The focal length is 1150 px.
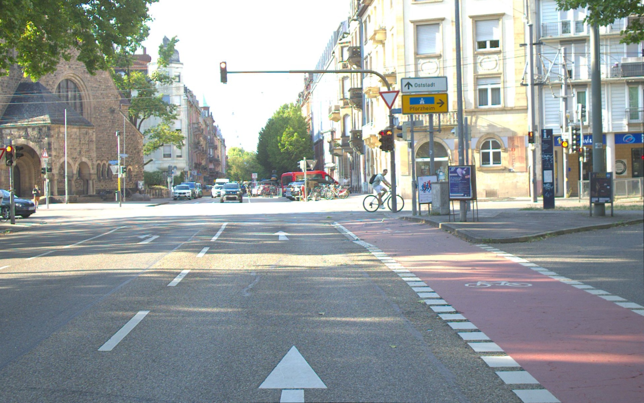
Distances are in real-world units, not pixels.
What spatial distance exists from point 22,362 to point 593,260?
39.1ft

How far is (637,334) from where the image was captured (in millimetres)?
10731

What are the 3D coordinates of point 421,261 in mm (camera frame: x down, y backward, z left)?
(1070, -19410, -1721)

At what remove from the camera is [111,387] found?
8.18 metres

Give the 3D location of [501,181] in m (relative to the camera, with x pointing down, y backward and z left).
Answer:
(-0.98, -73.14, -11.58)

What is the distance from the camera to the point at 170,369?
9.02m

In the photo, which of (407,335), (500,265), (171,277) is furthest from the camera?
(500,265)

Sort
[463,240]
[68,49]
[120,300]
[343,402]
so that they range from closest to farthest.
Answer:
1. [343,402]
2. [120,300]
3. [463,240]
4. [68,49]

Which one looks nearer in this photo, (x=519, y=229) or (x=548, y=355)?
(x=548, y=355)

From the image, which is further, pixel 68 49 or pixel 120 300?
pixel 68 49

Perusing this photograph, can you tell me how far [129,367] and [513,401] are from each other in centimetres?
306

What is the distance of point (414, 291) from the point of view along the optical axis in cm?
1464

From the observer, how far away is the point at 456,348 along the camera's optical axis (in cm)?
1004

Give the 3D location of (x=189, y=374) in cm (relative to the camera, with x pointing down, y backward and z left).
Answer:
(133, -872, 99)

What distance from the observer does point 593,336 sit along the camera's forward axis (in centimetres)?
1068

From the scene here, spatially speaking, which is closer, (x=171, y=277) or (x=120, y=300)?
(x=120, y=300)

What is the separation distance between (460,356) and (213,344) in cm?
225

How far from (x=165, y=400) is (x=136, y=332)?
10.8 feet

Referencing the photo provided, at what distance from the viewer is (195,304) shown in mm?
13535

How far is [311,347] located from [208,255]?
39.2ft

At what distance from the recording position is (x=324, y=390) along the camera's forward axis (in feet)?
26.6

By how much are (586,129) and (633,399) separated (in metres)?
54.3

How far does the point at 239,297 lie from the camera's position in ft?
47.3
